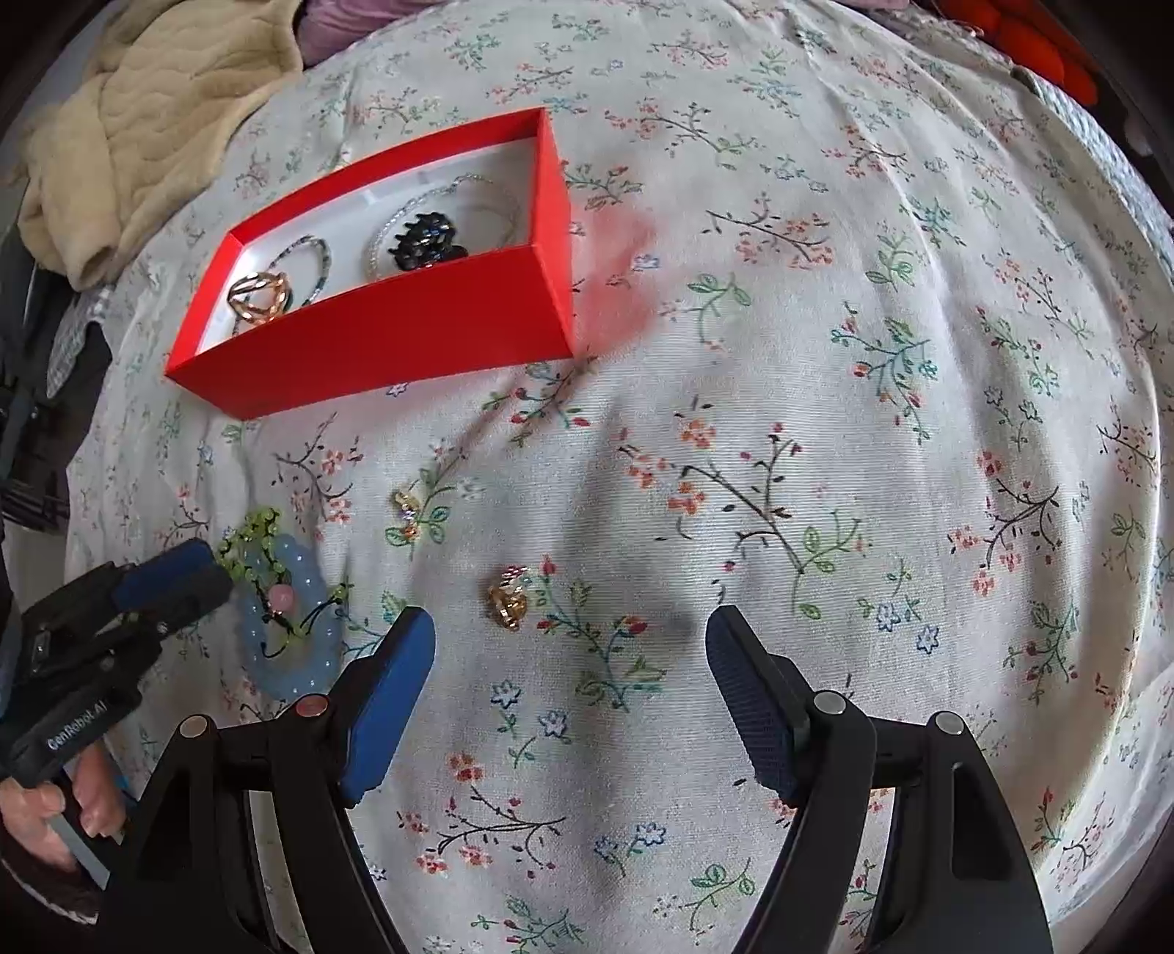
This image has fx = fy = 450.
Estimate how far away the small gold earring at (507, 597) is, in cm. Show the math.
True span ≈ 2.0 cm
Edges: (507, 627), (508, 566)
Span in the image = √((508 − 507)² + (627 − 566)²) = 61 px
Distance = focal length × true span / span in the image = 450 × 2.0 / 61 = 14.8 cm
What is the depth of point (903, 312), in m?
0.131
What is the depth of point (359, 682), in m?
0.079
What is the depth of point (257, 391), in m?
0.159
